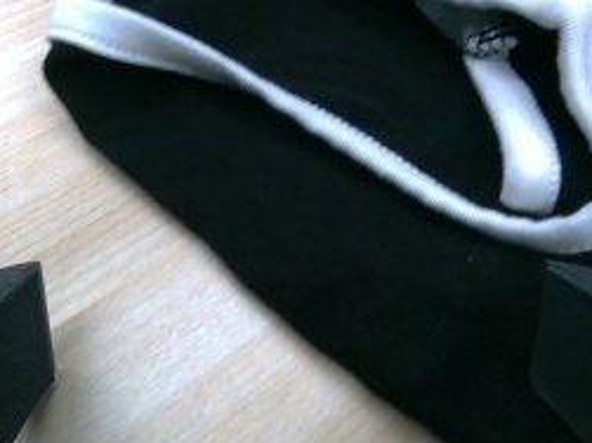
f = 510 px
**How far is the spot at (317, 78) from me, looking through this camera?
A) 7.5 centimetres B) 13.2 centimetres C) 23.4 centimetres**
B

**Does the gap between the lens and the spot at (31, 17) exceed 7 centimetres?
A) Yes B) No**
A

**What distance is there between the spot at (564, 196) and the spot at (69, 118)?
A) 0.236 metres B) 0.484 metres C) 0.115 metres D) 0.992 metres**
C

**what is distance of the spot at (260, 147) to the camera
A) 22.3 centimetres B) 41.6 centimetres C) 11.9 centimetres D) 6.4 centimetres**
C

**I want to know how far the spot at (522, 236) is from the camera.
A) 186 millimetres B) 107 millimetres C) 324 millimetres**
B

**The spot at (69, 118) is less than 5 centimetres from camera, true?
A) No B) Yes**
A

